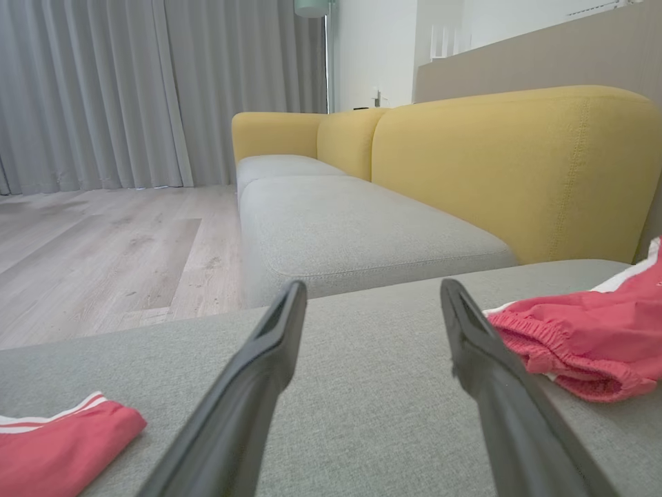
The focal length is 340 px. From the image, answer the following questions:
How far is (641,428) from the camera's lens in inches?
7.94

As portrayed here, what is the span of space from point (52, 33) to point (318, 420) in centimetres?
391.6

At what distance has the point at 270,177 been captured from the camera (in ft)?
5.209

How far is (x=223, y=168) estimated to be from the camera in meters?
3.498

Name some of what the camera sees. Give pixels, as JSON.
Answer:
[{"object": "garment", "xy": [633, 324]}]

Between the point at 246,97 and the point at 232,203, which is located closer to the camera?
the point at 232,203

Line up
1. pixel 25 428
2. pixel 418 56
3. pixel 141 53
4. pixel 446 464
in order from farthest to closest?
pixel 141 53 → pixel 418 56 → pixel 25 428 → pixel 446 464

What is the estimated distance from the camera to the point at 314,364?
0.287 meters

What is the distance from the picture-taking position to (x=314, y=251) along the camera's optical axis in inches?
25.63

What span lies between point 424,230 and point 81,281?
136.8 cm

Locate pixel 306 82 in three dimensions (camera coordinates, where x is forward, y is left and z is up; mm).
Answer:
(3457, 235, 1650)

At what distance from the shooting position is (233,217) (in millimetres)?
2313

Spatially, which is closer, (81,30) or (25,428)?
(25,428)

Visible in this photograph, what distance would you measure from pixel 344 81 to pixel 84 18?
215.5 centimetres

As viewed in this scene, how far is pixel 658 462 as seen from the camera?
0.178 m

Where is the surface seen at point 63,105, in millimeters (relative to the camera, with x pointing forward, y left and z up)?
(3051, 2237, 1202)

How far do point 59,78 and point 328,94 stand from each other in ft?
7.435

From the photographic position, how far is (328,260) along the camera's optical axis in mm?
624
